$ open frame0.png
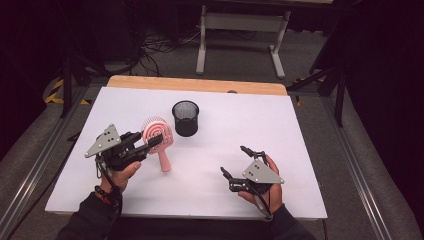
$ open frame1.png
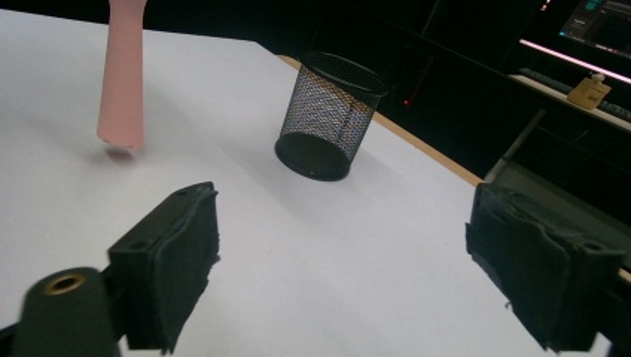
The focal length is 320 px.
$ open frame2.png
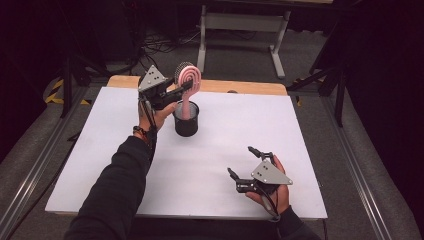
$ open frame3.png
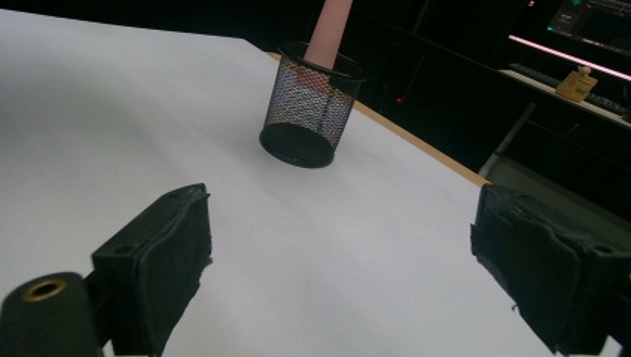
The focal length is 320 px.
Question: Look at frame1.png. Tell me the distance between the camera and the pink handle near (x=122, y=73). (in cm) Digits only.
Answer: 21

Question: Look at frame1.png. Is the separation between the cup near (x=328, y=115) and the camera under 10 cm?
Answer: No

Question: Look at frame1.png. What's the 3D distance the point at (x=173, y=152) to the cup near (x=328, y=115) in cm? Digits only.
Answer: 14

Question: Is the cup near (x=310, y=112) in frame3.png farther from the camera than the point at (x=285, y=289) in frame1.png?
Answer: Yes

